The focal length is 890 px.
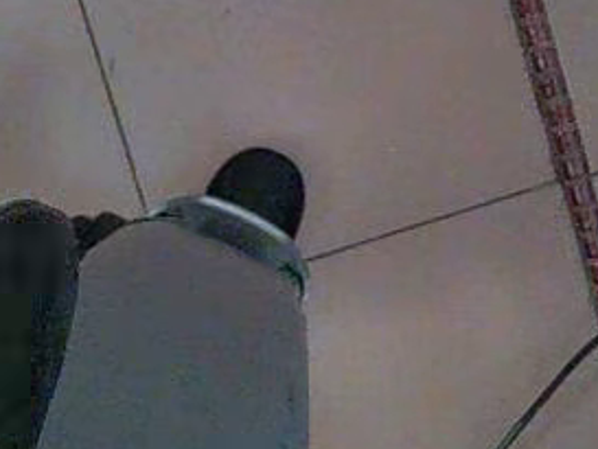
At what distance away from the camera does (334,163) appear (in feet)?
2.073

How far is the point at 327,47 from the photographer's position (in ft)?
2.034

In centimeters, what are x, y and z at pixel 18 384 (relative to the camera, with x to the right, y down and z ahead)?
(-2.7, 1.5, 8.3)

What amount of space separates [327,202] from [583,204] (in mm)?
187

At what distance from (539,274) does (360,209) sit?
0.463 ft

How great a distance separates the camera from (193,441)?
14.2cm

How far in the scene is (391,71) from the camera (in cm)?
62.8

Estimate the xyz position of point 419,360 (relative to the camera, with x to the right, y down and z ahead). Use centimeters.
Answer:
(8.7, 9.8, 64.8)

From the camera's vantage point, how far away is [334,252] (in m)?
0.638

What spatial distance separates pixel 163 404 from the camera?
145 millimetres

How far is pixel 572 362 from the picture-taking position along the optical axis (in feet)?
2.154

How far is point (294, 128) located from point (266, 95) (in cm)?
3.1

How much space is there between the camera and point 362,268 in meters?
0.639

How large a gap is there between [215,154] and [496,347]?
9.77 inches

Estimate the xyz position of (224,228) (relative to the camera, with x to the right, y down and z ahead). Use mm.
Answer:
(-27, 1, 316)

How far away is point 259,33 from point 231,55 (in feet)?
0.083

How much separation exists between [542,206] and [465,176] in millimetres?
61

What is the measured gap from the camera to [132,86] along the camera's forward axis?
0.614 metres
